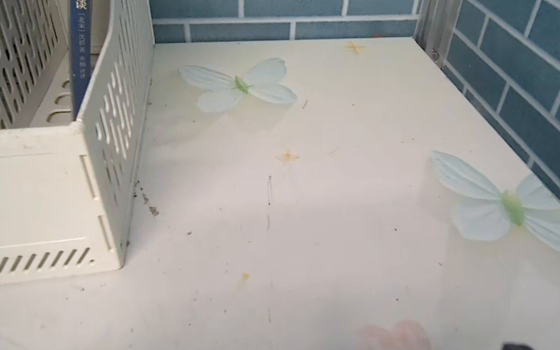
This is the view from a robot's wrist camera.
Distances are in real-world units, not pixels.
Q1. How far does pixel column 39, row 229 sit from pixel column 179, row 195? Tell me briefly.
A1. It comes to 9.0cm.

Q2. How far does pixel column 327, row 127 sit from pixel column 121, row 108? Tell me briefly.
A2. It comes to 17.1cm.

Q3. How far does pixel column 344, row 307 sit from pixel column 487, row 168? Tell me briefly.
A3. It comes to 17.8cm.

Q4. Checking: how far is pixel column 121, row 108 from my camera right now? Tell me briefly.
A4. Around 25.1cm.

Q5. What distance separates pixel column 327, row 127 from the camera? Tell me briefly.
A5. About 35.1cm from the camera.

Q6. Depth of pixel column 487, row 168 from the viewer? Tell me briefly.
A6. Close to 32.7cm.

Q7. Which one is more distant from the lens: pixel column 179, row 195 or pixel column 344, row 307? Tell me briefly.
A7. Pixel column 179, row 195 is further.

